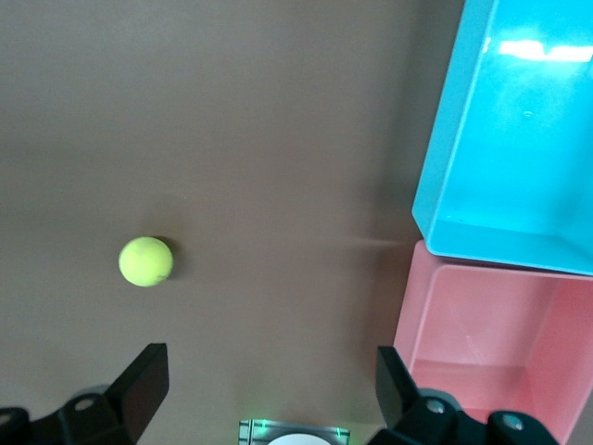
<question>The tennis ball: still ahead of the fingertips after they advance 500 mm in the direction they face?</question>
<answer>no</answer>
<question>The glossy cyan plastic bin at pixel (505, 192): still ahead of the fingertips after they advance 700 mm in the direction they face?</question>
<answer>no</answer>
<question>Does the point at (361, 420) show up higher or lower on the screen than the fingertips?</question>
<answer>lower</answer>
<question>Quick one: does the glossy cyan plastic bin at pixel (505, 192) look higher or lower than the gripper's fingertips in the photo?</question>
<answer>higher</answer>
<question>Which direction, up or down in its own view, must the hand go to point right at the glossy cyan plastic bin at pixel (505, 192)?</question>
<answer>up</answer>
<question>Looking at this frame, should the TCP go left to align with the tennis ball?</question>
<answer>yes</answer>
